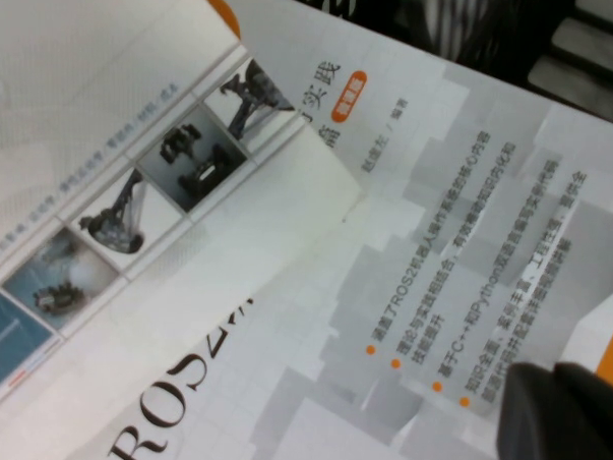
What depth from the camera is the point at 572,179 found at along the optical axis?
7.28 inches

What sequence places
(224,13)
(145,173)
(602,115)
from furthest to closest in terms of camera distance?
(602,115) → (224,13) → (145,173)

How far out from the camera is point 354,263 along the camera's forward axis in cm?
19.4

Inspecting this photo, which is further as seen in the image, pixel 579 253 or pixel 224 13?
pixel 224 13

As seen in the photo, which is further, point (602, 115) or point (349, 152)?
point (602, 115)

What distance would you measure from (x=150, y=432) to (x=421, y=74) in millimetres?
144

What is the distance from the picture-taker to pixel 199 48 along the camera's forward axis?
178 millimetres

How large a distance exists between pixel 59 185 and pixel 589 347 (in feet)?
0.513

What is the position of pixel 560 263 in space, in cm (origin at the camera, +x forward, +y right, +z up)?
(18.0, 7.4, -1.0)

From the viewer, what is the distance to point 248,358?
0.194m

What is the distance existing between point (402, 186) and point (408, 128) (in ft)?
0.064

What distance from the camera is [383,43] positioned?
20.9 centimetres

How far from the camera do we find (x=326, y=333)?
0.191 metres

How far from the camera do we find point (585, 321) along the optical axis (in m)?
0.175

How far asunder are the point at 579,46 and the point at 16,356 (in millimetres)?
288

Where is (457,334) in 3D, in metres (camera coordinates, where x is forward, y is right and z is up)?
(0.182, 0.045, -0.031)

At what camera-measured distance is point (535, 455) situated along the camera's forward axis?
0.307 feet

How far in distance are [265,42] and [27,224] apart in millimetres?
101

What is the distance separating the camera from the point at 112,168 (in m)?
0.177

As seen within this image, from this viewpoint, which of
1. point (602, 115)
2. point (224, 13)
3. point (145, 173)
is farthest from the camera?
point (602, 115)

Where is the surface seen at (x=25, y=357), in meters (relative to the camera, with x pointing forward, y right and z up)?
(0.183, -0.083, -0.038)

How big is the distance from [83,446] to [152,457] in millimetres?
25
